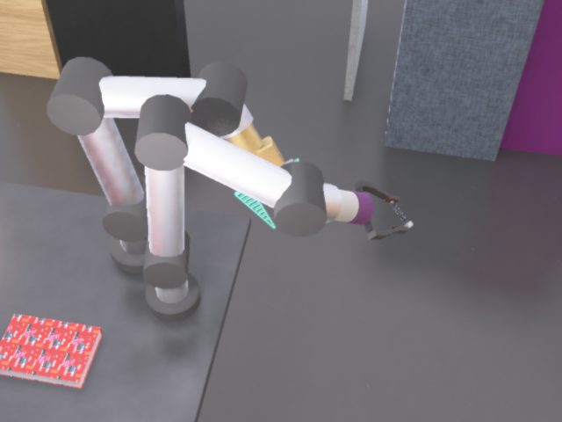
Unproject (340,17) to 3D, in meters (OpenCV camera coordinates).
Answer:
(0.297, -0.971, 3.875)

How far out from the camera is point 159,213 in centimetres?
146.2

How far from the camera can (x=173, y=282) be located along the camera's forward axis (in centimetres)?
160.2

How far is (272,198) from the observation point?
4.401ft

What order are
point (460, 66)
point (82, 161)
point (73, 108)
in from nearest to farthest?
point (73, 108)
point (460, 66)
point (82, 161)

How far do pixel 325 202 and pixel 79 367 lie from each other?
63.8 cm

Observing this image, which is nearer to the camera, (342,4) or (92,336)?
(92,336)

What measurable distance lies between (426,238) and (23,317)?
66.29 inches

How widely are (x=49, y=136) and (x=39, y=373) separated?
1.88 m

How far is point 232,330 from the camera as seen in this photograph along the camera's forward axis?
8.693ft

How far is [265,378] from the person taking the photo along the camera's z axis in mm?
2528

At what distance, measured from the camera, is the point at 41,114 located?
3.37 meters

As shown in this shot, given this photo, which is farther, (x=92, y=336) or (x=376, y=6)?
(x=376, y=6)

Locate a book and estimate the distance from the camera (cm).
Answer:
(48,350), 161.3 cm

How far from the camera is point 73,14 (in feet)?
10.65

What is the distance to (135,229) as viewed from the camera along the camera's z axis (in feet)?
5.49

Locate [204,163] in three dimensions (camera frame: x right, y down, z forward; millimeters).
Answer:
(-132, -81, 1331)

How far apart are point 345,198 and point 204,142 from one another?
27.8 centimetres
